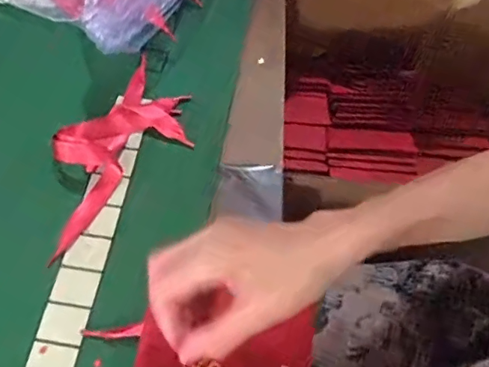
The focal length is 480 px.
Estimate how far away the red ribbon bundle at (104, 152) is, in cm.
47.8
